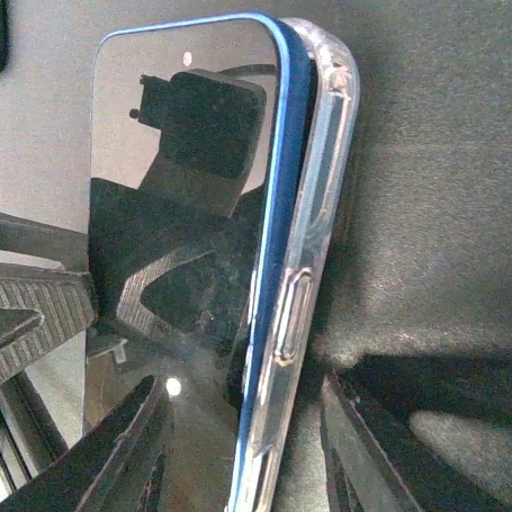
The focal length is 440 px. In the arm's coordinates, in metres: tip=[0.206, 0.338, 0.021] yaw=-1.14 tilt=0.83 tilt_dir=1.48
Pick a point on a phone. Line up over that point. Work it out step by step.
Phone: pixel (200, 100)
Where the gripper would land: (247, 396)
Error right in the picture ≈ -0.006 m
Error up in the picture ≈ 0.063 m
Picture right, in the arm's axes = (cos(yaw), sin(yaw)) = (cos(-1.14), sin(-1.14)) = (0.418, -0.909)
Picture up, in the arm's axes = (-sin(yaw), cos(yaw)) = (0.909, 0.418)
Move = error right × picture right + error up × picture up = -0.006 × (0.418, -0.909) + 0.063 × (0.909, 0.418) = (0.055, 0.032) m
Goal = tip + move = (0.206, 0.338) + (0.055, 0.032) = (0.261, 0.370) m
Length of the move = √(0.055² + 0.032²) = 0.064 m
Lined up to begin with (within 0.02 m)? 0.064 ≥ 0.02, so no
